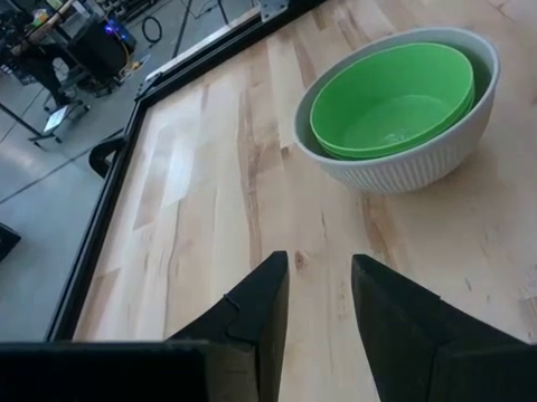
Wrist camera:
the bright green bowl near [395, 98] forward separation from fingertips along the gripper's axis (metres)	0.24
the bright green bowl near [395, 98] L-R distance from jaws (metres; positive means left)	-0.09
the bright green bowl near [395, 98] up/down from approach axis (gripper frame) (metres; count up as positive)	+0.04
